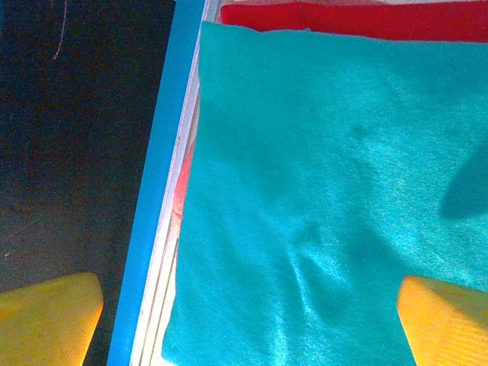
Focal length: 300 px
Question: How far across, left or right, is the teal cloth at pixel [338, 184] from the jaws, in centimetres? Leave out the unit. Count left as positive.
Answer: -4.2

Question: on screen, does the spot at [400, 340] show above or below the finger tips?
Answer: below

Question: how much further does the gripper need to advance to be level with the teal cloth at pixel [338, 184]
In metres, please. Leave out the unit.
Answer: 0.058

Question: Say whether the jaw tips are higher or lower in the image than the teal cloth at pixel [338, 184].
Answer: lower

